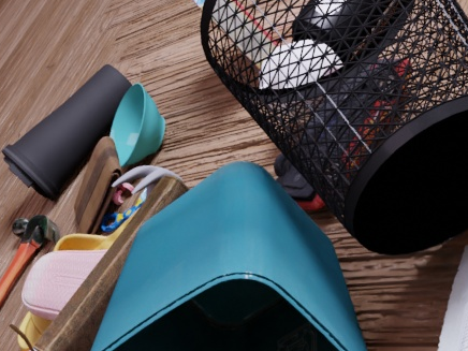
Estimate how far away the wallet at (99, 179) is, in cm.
132.2
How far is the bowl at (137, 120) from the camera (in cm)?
134.2
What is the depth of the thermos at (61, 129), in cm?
148.4
